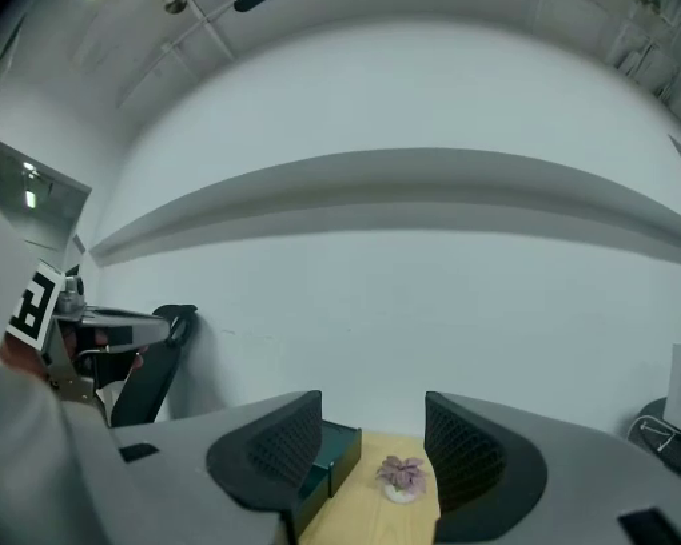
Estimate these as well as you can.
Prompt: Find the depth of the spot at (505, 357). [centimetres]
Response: That's 40.4 centimetres.

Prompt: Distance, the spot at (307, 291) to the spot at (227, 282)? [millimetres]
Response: Estimated: 352 millimetres.

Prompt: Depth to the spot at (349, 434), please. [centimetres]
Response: Approximately 35.3 centimetres.

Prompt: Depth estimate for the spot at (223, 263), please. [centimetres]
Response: The depth is 77.0 centimetres.

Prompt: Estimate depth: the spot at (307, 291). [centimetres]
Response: 62.3 centimetres.

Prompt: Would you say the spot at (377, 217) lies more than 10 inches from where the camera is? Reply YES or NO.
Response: YES

